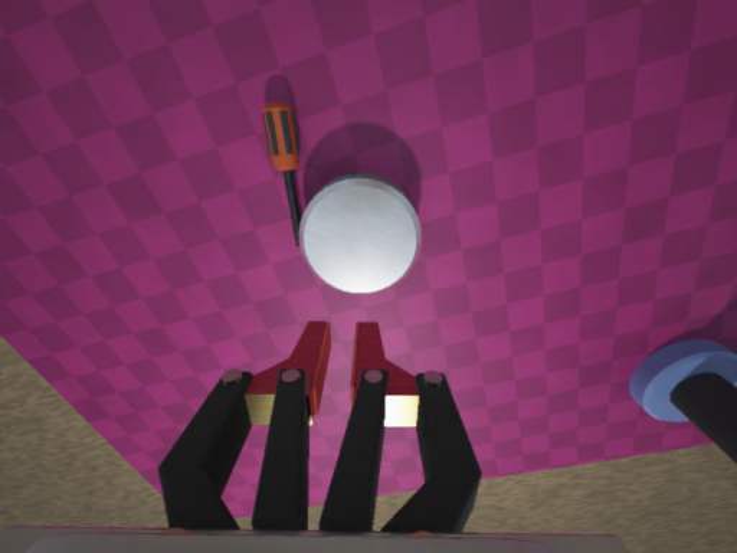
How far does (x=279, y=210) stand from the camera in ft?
0.77

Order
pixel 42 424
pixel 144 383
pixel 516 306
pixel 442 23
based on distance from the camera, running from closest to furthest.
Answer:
pixel 442 23, pixel 516 306, pixel 144 383, pixel 42 424

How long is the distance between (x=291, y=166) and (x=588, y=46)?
19.9cm

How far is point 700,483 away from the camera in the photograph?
5.009ft

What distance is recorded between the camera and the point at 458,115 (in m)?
0.20

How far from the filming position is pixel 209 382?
31.5 cm

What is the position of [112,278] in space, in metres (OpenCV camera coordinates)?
(-0.219, 0.002, 0.262)

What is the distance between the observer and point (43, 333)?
0.947 ft

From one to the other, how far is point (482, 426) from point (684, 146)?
303 mm

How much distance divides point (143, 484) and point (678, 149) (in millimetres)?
2257

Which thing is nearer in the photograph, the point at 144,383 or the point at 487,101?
the point at 487,101

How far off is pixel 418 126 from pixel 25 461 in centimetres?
237.2

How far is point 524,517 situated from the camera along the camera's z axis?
168.0 centimetres

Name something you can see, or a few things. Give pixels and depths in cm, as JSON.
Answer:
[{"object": "screwdriver", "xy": [284, 151], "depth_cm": 19.9}, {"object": "can", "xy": [360, 234], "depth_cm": 20.6}]

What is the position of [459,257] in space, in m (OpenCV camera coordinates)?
(0.075, -0.016, 0.251)

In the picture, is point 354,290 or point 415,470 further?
point 415,470

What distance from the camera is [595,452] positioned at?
359 mm

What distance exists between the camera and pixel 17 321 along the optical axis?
28.3 cm
